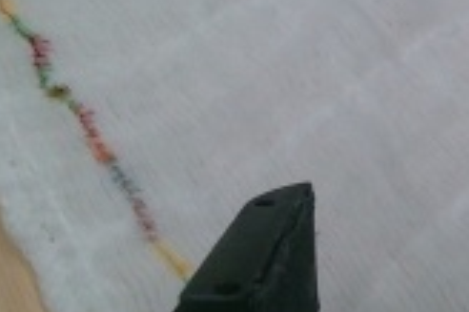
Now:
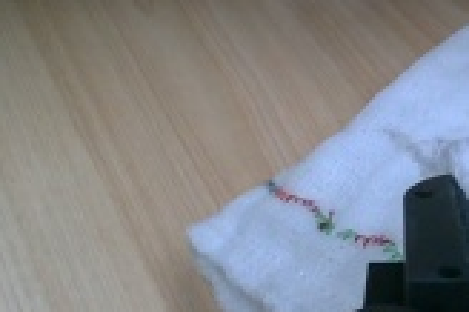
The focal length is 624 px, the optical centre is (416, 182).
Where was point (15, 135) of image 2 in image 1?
out of view
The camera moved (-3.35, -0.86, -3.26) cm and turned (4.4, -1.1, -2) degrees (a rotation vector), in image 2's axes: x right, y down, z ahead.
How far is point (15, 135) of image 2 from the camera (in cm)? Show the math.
Same point in image 1: out of view, so can't triangulate
Estimated depth: about 20.1 cm
